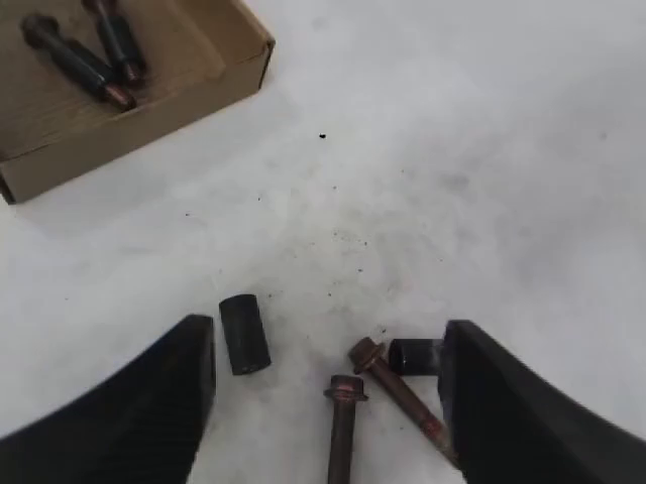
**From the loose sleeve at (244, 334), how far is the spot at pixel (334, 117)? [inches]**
6.0 in

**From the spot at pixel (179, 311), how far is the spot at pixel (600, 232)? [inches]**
10.5 in

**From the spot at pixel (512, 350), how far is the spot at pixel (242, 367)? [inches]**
5.8 in

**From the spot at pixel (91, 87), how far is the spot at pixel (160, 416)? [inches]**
9.0 in

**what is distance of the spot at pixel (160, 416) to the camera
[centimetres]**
8.5 cm

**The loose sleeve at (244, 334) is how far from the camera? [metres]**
0.224 m

